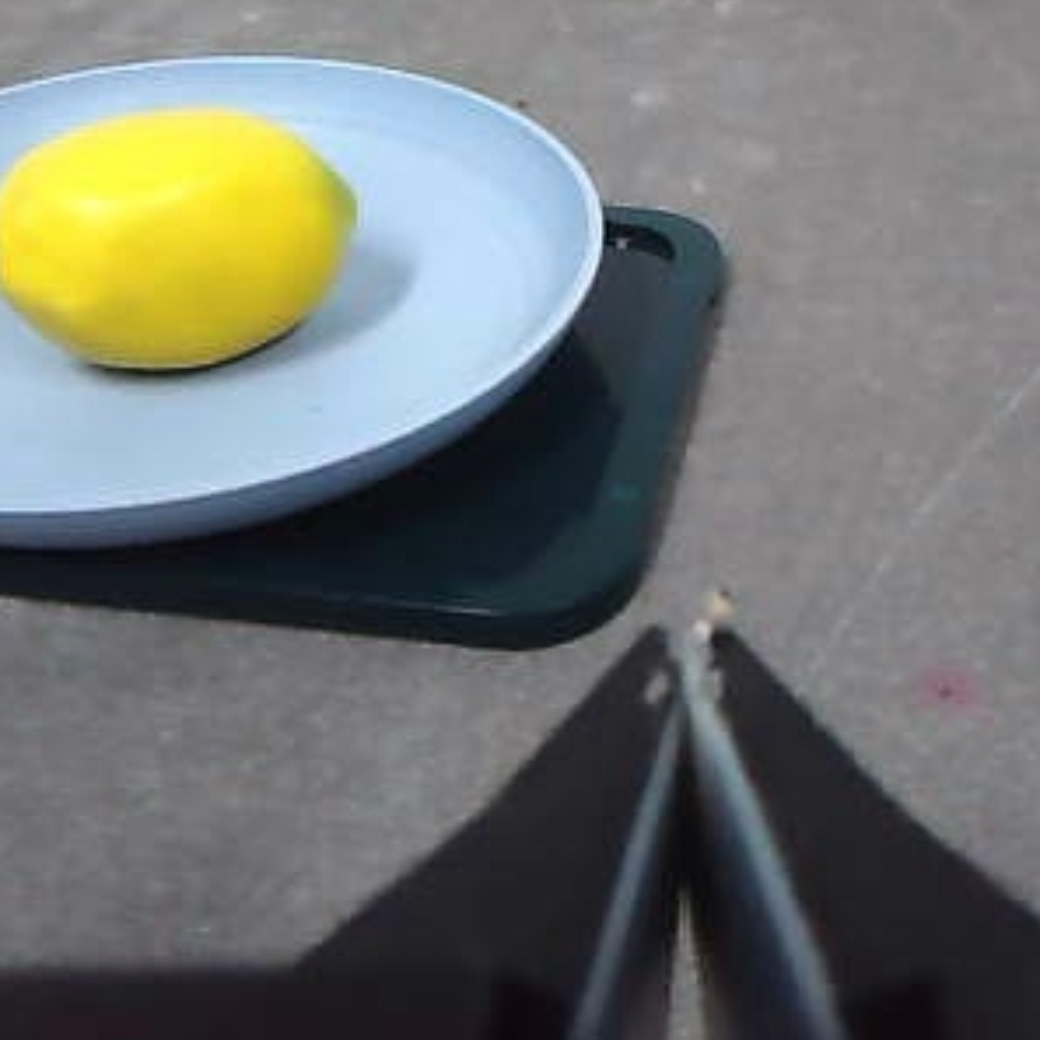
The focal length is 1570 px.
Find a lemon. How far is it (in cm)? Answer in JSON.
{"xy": [173, 239], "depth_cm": 32.5}
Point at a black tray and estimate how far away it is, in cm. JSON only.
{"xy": [558, 512], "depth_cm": 32.3}
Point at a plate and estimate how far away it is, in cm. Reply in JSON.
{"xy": [488, 246], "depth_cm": 39.3}
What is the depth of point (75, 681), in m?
0.291
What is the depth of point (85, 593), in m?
0.307
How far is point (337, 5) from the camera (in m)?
0.572
